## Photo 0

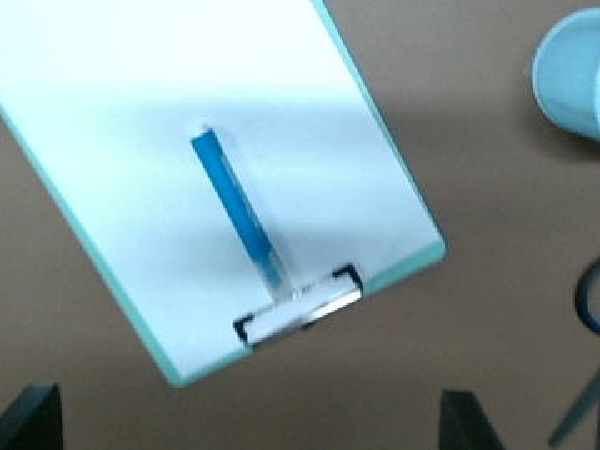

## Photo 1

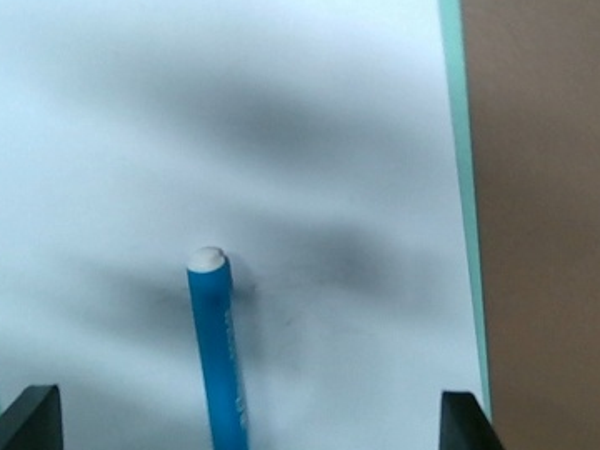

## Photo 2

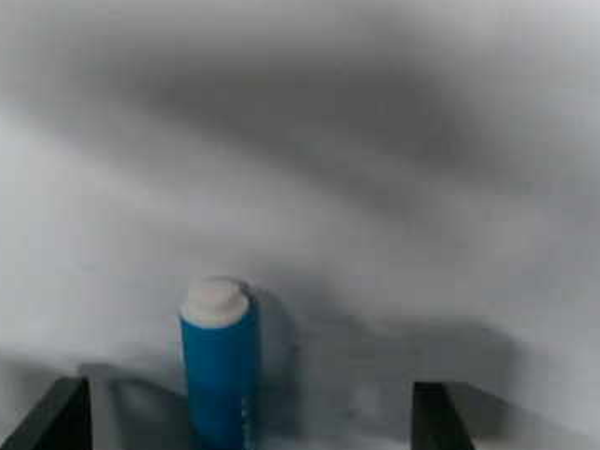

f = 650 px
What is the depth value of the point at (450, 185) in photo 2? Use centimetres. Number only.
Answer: 14.1
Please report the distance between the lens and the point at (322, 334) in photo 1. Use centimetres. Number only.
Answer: 27.9
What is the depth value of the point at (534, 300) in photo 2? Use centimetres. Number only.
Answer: 15.0
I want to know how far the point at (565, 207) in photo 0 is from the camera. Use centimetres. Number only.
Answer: 44.6
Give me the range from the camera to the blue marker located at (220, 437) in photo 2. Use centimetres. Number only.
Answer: 15.1
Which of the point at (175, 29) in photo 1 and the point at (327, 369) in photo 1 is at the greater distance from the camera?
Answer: point at (327, 369) in photo 1
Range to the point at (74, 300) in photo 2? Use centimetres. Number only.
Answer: 15.6
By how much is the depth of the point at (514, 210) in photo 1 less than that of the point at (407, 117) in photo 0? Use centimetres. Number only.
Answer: 16.4
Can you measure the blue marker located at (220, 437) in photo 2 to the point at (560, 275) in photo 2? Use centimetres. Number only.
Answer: 8.6
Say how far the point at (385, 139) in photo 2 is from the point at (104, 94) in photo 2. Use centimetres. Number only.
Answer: 6.2
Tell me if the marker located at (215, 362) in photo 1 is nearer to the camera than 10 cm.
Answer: no
